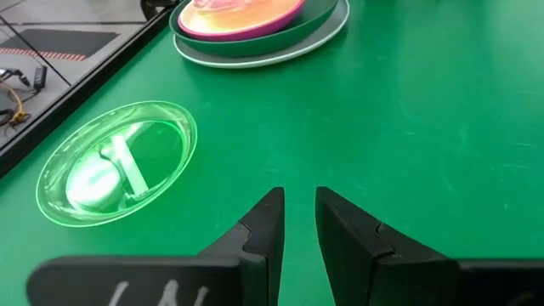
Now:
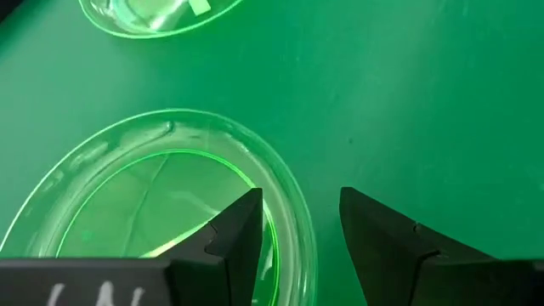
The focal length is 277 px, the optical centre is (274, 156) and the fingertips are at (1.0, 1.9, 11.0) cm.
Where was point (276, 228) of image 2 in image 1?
out of view
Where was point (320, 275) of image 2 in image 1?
out of view
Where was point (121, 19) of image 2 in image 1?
[76, 210]
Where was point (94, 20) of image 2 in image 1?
[51, 217]
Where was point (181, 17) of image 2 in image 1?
[125, 201]
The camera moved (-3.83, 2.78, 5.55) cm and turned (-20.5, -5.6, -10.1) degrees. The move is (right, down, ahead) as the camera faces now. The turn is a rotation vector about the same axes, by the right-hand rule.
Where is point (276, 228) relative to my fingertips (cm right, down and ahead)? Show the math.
Same point in image 1: out of view, so can't triangulate
Estimated depth ≈ 12.8 cm
Right of the camera = (x − centre x) × depth ÷ focal length = (276 − 274) × 12.8 ÷ 277 = 0.1 cm
Down from the camera = (y − centre y) × depth ÷ focal length = (228 − 156) × 12.8 ÷ 277 = 3.3 cm
Offset = (right, down, depth) − fingertips = (0.1, 3.3, 12.8) − (1.0, 1.9, 11.0) = (-0.9, 1.4, 1.8) cm
Is that point where the fingertips would close? no
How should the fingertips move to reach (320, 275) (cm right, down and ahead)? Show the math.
Same point in image 1: out of view, so can't triangulate
Estimated depth ≈ 11.9 cm
Right of the camera = (x − centre x) × depth ÷ focal length = (320 − 274) × 11.9 ÷ 277 = 2.0 cm
Down from the camera = (y − centre y) × depth ÷ focal length = (275 − 156) × 11.9 ÷ 277 = 5.1 cm
Offset = (right, down, depth) − fingertips = (2.0, 5.1, 11.9) − (1.0, 1.9, 11.0) = (1.0, 3.2, 0.9) cm
Is that point where the fingertips would close? no
